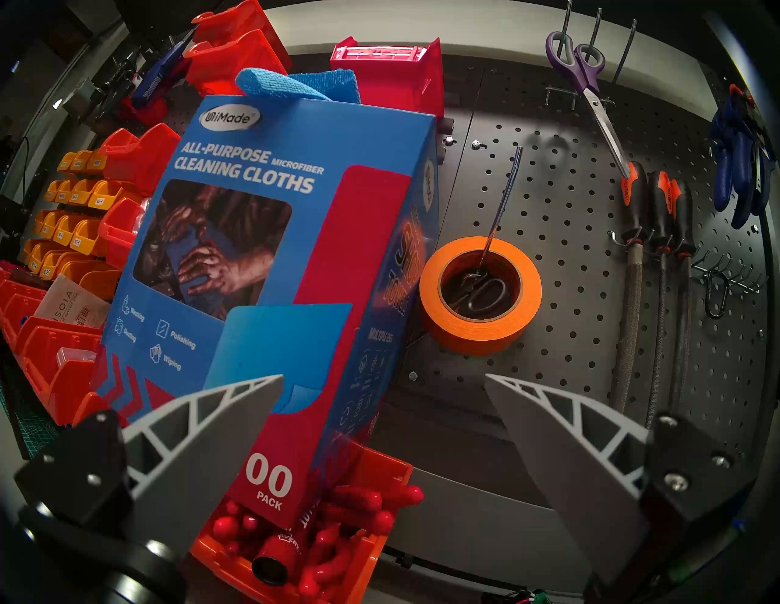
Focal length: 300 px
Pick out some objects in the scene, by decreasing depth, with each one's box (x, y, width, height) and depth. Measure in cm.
yellow plastic bin: [88, 180, 54, 30], 42.6 cm
red plastic bin: [100, 123, 80, 73], 28.9 cm
red plastic bin: [330, 37, 114, 81], 26.8 cm
purple scissors: [546, 31, 84, 148], 26.8 cm
red plastic bin: [98, 198, 44, 72], 26.8 cm
red plastic bin: [190, 448, 223, 156], 26.6 cm
orange tape roll: [420, 236, 122, 119], 25.6 cm
blue microfiber cloth: [235, 68, 125, 36], 21.4 cm
red marker: [382, 485, 42, 25], 15.9 cm
red marker: [326, 486, 56, 26], 15.8 cm
red marker: [322, 502, 72, 34], 15.2 cm
red marker: [212, 516, 27, 27], 13.3 cm

